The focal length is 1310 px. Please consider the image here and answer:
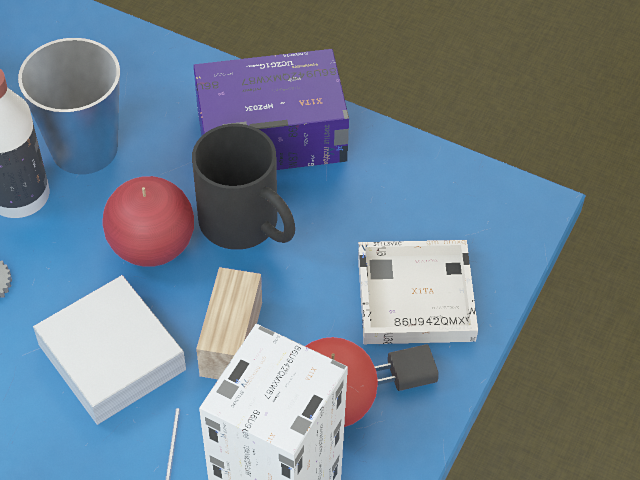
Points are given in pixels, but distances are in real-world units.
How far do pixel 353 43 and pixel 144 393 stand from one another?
1193mm

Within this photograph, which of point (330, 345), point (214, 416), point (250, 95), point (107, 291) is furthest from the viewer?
point (250, 95)

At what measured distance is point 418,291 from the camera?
115.0cm

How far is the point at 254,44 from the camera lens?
7.104 ft

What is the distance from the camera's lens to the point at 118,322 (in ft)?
3.585

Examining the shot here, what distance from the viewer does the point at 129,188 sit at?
3.694 feet

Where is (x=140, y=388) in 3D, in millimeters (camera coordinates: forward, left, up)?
(1075, 148, -122)

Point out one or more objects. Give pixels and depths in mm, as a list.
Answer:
- box [279,103]: 1196 mm
- cup [73,86]: 1223 mm

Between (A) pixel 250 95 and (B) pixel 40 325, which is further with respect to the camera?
(A) pixel 250 95

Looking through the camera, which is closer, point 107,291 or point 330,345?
point 330,345

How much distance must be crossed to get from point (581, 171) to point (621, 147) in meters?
0.084

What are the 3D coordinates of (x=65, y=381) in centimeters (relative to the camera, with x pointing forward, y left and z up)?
(109.4, 21.3, -11.9)

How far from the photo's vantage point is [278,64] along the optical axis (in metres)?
1.225

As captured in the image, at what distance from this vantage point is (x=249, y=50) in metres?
2.157

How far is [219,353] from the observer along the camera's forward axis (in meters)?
1.063

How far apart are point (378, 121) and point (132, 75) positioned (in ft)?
0.821

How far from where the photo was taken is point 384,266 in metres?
1.165

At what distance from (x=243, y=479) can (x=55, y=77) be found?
1.555 ft
